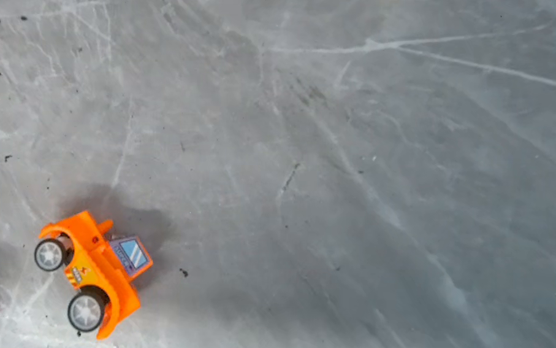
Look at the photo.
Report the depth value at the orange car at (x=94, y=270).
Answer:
134 millimetres
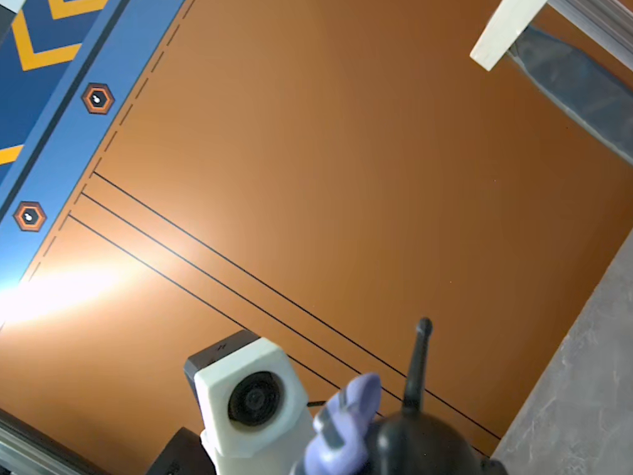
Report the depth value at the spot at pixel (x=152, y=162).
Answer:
715 millimetres
